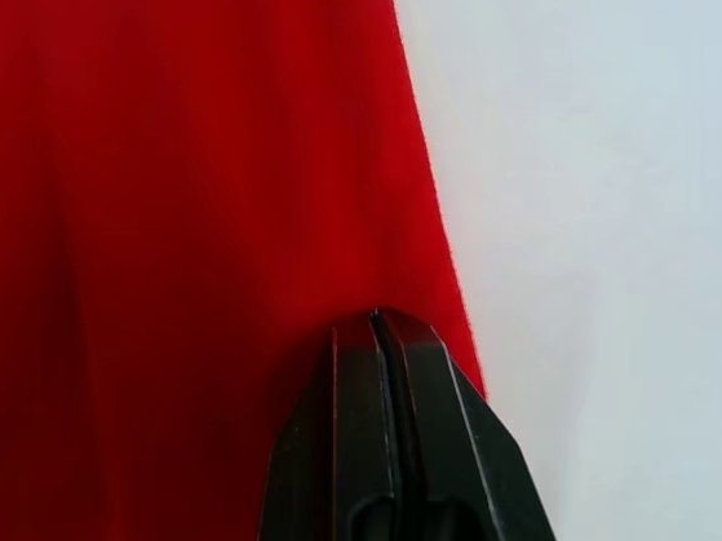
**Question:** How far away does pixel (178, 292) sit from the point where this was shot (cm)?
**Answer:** 9.3 cm

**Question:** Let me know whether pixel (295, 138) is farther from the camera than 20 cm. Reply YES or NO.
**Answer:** NO

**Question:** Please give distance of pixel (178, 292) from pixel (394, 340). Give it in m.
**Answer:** 0.043 m

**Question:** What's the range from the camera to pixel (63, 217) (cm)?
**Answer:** 9.2 cm

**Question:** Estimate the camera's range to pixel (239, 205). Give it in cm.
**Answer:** 9.4 cm

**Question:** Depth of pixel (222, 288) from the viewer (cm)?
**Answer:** 9.3 cm

